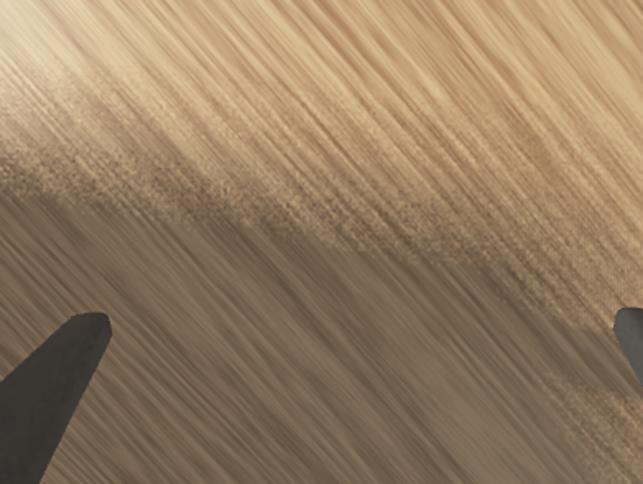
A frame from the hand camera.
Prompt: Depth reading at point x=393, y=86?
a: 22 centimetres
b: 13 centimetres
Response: b

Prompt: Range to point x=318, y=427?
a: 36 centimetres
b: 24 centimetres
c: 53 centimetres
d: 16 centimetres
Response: d

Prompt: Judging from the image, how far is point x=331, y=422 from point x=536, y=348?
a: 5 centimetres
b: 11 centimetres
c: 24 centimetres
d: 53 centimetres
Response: a

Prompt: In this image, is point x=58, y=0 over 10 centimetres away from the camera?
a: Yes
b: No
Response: a

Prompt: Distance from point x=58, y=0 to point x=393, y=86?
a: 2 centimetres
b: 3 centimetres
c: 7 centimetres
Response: c

